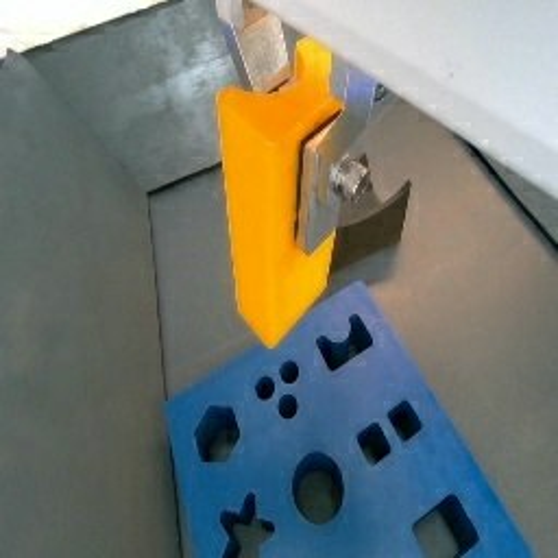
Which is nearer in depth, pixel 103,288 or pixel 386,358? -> That's pixel 386,358.
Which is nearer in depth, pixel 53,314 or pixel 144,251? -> That's pixel 53,314.
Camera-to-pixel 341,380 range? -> Roughly 32.5 cm from the viewpoint.
